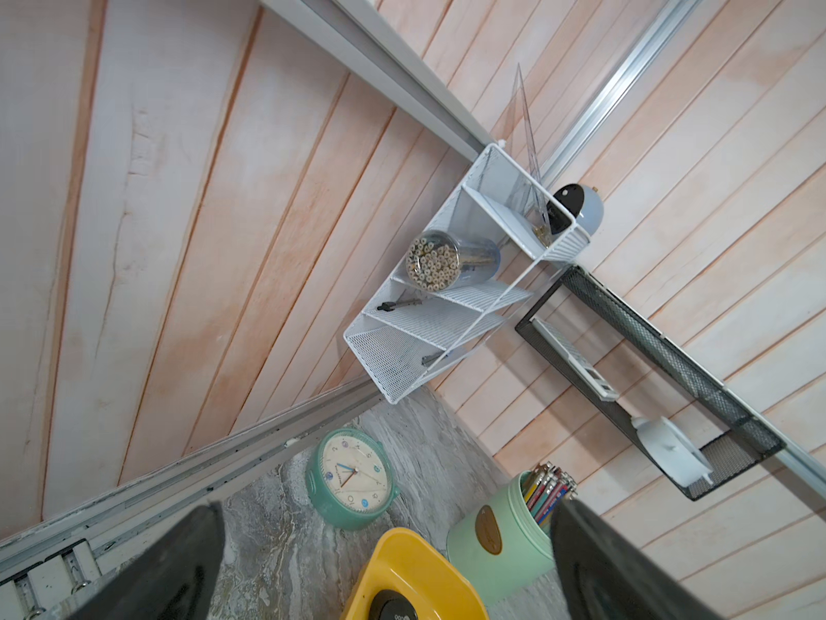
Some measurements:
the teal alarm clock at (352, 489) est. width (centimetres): 13
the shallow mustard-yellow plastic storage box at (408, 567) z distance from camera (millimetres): 434
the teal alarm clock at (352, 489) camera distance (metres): 0.46
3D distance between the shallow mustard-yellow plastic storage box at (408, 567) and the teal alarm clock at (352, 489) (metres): 0.11
